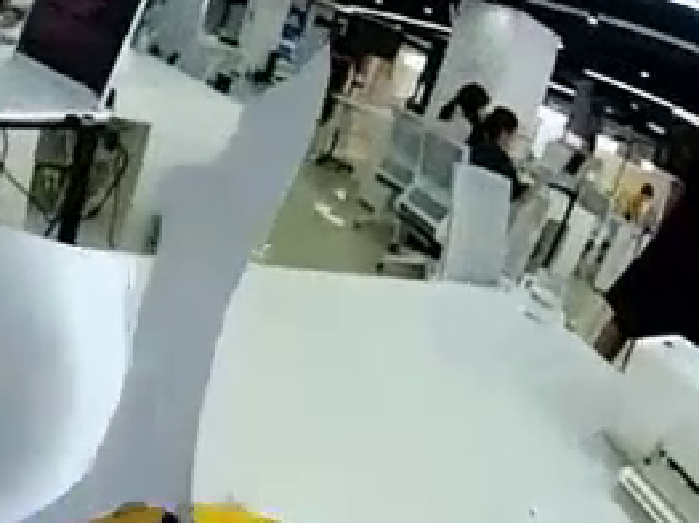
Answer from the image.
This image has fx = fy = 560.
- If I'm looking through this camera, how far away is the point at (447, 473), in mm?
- roughly 510mm
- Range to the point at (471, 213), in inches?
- roughly 67.2in
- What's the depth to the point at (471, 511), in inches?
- roughly 18.6in
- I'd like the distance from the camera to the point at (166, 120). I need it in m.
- roughly 1.953m
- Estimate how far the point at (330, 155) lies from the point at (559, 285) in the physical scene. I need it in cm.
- roughly 446.0cm
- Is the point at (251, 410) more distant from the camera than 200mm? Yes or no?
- yes
